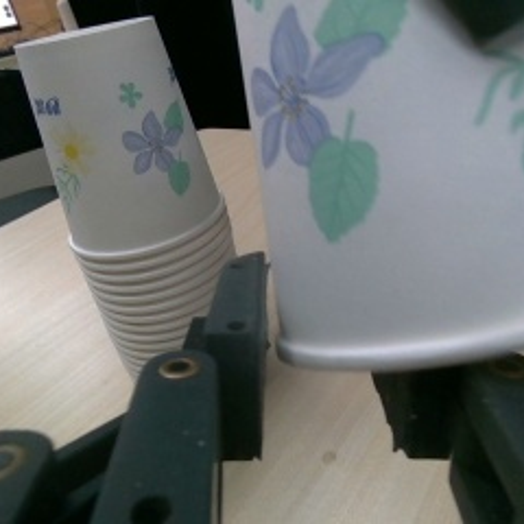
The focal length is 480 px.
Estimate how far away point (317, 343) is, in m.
0.08
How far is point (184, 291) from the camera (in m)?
0.20
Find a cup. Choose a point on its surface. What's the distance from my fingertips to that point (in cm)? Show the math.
Where the fingertips would meet: at (311, 293), depth ≈ 11.4 cm
Cup: at (481, 217), depth ≈ 6.6 cm
Forward = object depth - fingertip depth = 6.6 - 11.4 = -4.8 cm
Right of the fingertips ≈ 2.0 cm
Down from the fingertips ≈ -1.4 cm
Total distance = √(forward² + right² + down²) = √((-4.8)² + 2.0² + (-1.4)²) = 5.4 cm
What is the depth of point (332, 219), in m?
0.07
